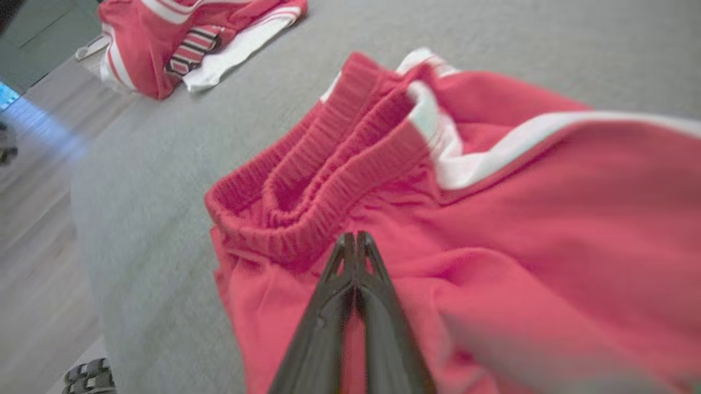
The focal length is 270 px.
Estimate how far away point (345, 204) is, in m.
0.122
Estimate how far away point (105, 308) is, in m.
0.198
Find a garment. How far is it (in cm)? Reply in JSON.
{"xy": [522, 195], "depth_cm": 10.1}
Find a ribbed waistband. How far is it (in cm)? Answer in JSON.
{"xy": [354, 144], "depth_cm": 12.1}
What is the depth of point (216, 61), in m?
0.285
